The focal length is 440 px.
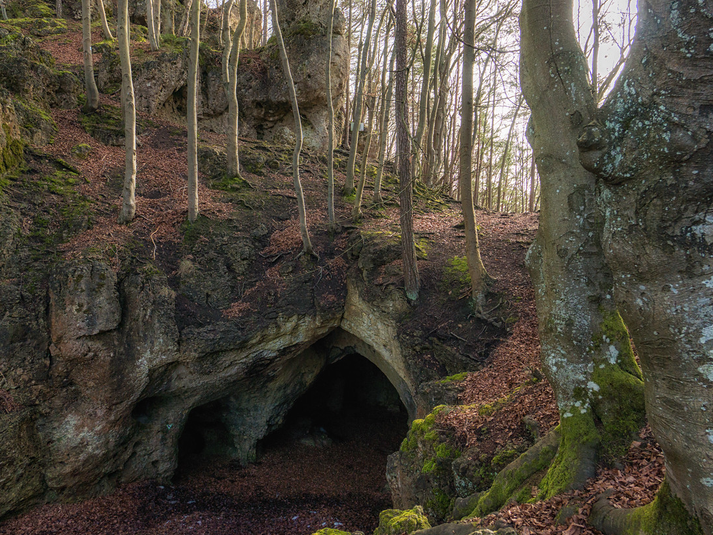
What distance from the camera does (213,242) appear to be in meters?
10.8

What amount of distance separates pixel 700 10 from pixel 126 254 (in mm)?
10079

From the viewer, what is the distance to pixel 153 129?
49.5ft

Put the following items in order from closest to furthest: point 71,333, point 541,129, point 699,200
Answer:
point 699,200
point 541,129
point 71,333

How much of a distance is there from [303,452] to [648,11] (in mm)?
12280

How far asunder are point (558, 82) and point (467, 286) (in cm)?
623

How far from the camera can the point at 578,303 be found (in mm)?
3864

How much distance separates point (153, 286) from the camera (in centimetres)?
950

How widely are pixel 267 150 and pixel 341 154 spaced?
11.2 feet

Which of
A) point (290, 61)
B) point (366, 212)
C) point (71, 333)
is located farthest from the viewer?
point (290, 61)

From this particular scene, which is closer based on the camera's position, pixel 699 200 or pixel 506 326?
pixel 699 200

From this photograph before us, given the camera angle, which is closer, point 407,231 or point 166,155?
point 407,231

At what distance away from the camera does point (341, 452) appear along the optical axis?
485 inches

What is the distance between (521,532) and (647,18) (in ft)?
11.0

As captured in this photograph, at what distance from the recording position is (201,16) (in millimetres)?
21774

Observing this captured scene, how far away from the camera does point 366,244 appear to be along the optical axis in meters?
11.0

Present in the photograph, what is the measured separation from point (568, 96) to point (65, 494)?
425 inches

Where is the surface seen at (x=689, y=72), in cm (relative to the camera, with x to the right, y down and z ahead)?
(153, -90, 207)

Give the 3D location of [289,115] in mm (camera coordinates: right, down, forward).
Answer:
(-2821, -6409, 18433)

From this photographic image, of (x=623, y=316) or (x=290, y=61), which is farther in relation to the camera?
(x=290, y=61)

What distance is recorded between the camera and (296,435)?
1284 centimetres

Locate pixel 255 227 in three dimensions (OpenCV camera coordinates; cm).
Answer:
(-271, -107, 1173)

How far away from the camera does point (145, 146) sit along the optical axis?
14151mm
